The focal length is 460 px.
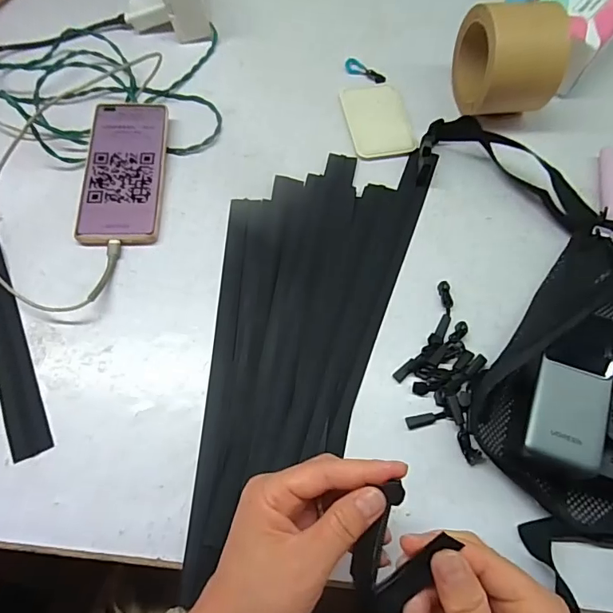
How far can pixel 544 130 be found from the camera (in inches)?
20.35

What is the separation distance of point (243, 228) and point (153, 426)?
0.201 m

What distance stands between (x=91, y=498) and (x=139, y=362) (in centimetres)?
11.0

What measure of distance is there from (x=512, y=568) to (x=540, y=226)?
0.331 metres

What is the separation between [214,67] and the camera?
0.545 meters

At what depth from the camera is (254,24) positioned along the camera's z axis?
573 millimetres

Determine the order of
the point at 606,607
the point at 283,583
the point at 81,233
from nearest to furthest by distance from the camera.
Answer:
1. the point at 283,583
2. the point at 606,607
3. the point at 81,233

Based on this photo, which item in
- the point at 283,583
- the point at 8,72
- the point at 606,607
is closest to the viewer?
the point at 283,583

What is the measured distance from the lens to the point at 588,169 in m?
0.486

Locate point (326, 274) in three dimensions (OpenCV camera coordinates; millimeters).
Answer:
(18, -29, 426)

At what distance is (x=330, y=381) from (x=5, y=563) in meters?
0.485

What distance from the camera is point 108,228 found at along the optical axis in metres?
0.435

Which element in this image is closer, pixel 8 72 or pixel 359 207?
pixel 359 207

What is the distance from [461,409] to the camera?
378mm

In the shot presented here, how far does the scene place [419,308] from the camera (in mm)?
421

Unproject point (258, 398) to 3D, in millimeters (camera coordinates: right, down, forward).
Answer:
(-40, 75, 375)

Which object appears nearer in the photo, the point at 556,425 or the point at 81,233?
the point at 556,425

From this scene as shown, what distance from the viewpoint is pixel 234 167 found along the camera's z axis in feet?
1.591

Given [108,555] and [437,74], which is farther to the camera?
[437,74]

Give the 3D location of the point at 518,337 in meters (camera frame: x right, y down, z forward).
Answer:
(0.175, 0.025, 0.378)

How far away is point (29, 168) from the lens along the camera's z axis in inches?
18.50

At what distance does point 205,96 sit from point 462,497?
19.17 inches

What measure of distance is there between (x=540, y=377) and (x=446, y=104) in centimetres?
33.3
